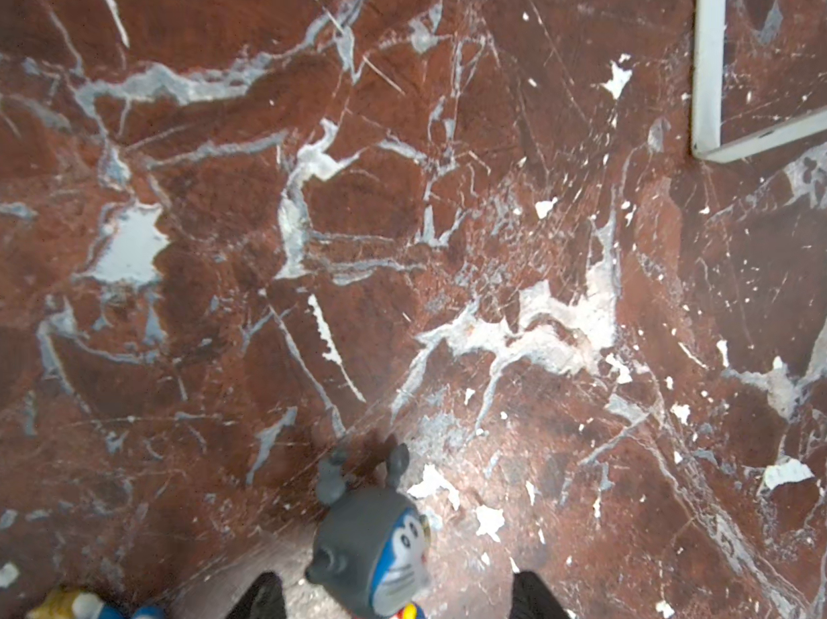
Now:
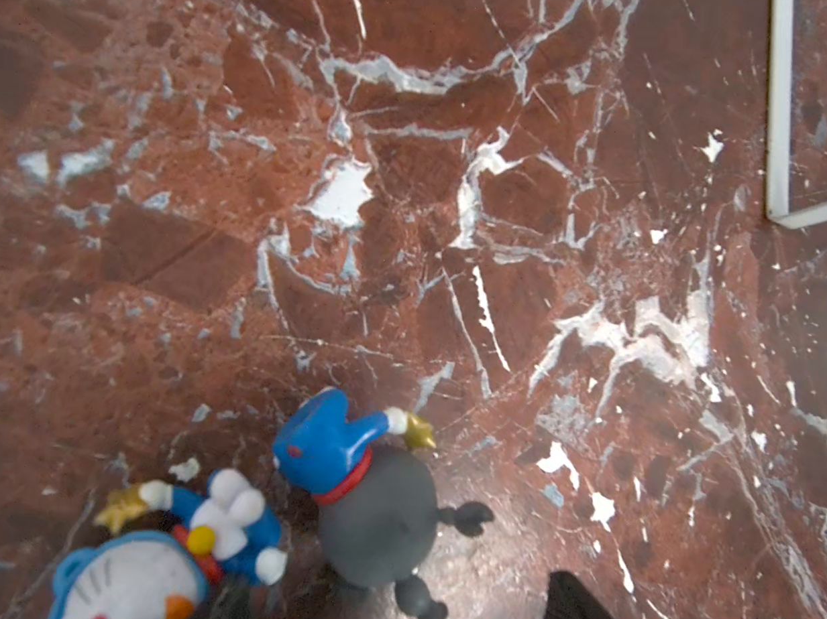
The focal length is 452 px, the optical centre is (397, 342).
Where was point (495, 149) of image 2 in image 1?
[321, 149]
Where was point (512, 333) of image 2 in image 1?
[365, 361]
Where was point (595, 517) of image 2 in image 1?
[482, 531]
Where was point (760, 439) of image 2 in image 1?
[683, 411]
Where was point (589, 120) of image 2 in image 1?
[445, 83]
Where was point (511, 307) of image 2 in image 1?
[360, 331]
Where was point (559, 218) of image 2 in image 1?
[413, 215]
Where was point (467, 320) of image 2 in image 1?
[307, 357]
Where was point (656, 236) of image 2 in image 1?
[542, 208]
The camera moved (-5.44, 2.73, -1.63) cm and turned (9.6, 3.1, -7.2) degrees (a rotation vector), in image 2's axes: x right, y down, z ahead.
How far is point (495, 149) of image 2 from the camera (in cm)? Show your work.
Same point in image 1: (321, 149)
Lens distortion: small, but non-square pixels can throw off triangulation
Depth by eye ≈ 14.6 cm
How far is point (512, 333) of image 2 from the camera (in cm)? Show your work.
Same point in image 1: (365, 361)
Lens distortion: small
Corrected for the turn = (365, 361) rotated by (-9.6, -3.1, 7.2) degrees = (332, 432)
Disparity in x = 332 - 512 = -180 px
Pixels from centre = 332 - 397 = -65 px
Depth = (focal length * move right - pixels from centre * move ahead) / disparity = (452 * (-5.44) - (-65) * (-1.63)) / (-180) = (-2458.88 - 105.95) / (-180) = -2564.83 / (-180) = 14.2 cm
